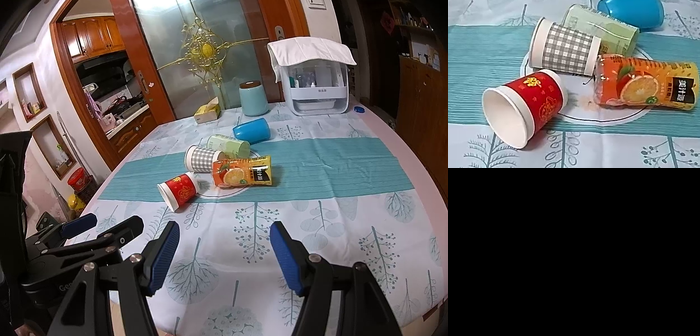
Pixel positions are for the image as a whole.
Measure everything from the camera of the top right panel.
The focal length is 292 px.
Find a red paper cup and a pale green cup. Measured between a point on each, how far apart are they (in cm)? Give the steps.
Red paper cup: at (525, 105), depth ~ 28.9 cm
Pale green cup: at (602, 29), depth ~ 39.8 cm
Gap in the image plane ~ 14.5 cm
Depth gap = 39.8 - 28.9 = 10.9 cm
Total distance = sqrt(gap in the image plane**2 + depth gap**2) = sqrt(14.5**2 + 10.9**2) = 18.1 cm
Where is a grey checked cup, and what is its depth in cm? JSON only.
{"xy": [565, 46], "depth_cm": 36.5}
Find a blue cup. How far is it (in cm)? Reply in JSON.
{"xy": [631, 10], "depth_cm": 45.4}
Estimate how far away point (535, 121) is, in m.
0.297
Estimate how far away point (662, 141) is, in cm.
33.1
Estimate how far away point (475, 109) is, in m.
0.364
